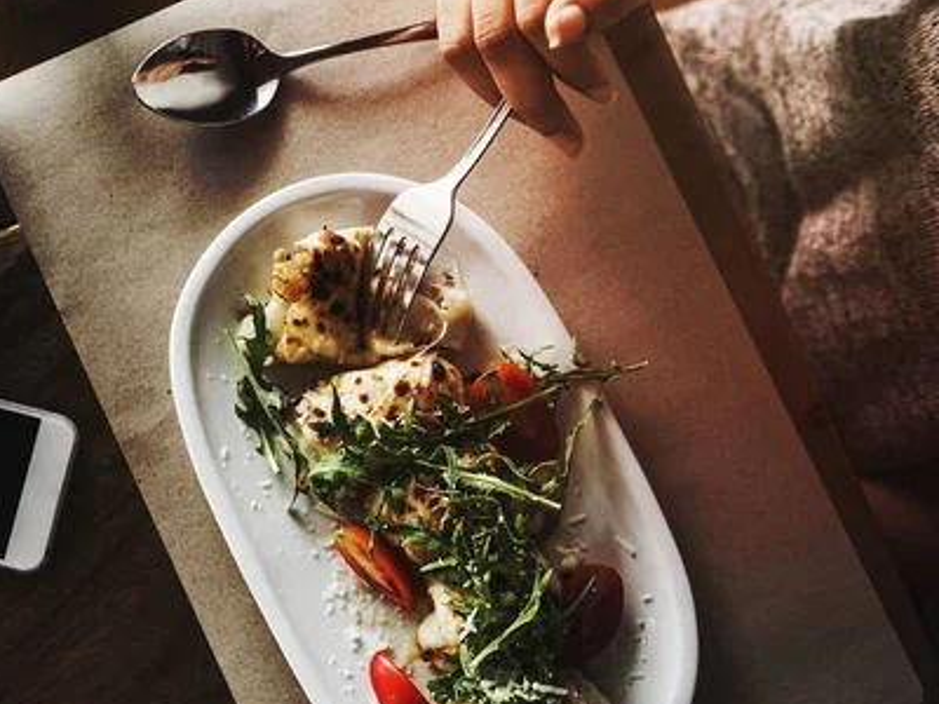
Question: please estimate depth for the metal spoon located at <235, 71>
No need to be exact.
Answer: about 30 in

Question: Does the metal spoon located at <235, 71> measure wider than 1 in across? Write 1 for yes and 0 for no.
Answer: 1

